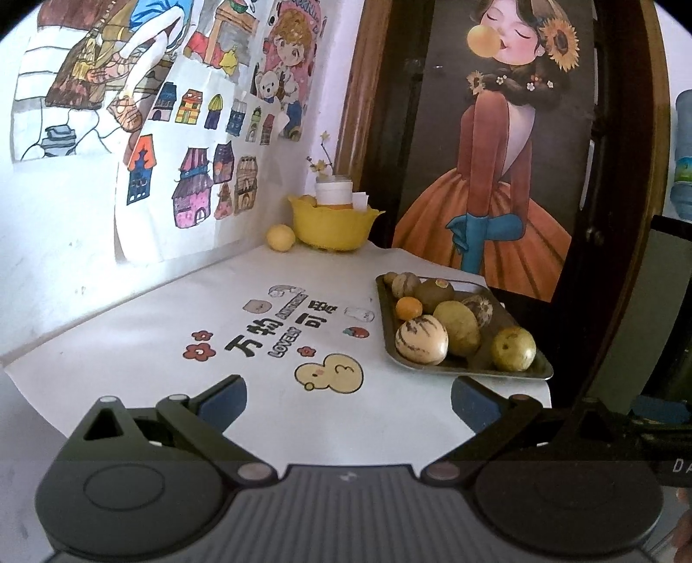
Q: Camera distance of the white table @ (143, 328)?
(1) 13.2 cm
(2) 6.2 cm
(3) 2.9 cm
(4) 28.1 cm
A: (4)
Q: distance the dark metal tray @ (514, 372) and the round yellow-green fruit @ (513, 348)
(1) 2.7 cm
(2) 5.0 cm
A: (1)
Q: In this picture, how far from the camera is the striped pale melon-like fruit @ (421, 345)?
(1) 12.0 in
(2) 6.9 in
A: (1)
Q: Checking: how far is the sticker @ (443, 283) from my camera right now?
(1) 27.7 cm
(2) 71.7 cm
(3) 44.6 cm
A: (3)
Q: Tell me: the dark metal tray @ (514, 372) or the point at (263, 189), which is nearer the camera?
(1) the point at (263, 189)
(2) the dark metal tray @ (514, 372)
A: (2)
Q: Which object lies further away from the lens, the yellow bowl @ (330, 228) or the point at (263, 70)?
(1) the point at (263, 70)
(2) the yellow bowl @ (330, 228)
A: (2)
